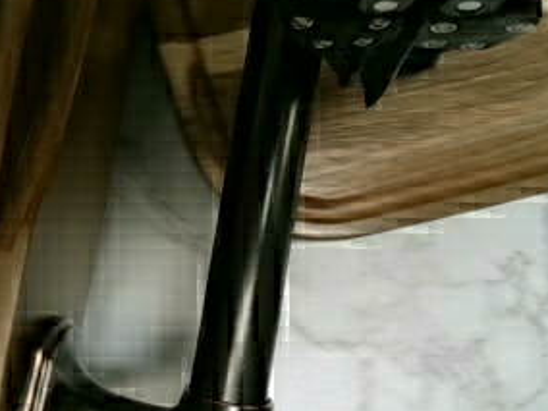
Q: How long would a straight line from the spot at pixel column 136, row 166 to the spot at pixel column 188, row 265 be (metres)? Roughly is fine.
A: 0.04 metres
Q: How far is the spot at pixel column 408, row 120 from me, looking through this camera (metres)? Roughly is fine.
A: 0.24 metres
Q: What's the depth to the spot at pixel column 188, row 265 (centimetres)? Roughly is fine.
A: 24 centimetres
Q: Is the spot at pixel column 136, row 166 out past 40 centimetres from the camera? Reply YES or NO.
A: NO
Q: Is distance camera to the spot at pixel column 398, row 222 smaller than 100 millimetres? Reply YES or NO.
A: NO
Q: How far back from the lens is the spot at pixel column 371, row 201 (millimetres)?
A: 235 millimetres
